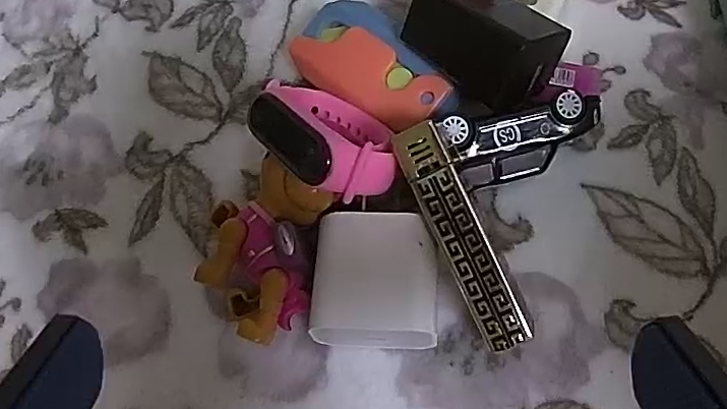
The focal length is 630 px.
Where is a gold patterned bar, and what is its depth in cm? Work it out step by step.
Position in the image: (465, 243)
Opposite edges: (408, 129), (514, 347)
Apparent size = √((514 - 408)² + (347 - 129)²) = 242 px
True size ≈ 8.0 cm
Distance = focal length × true size / apparent size = 630 × 8.0 / 242 = 20.8 cm
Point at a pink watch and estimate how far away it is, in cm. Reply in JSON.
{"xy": [322, 147], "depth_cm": 19.5}
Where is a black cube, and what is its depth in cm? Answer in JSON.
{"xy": [485, 40], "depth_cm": 21.4}
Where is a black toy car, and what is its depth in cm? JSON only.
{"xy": [521, 131], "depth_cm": 21.9}
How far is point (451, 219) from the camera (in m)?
0.198
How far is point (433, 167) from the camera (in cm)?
20.0
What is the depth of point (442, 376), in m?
0.207
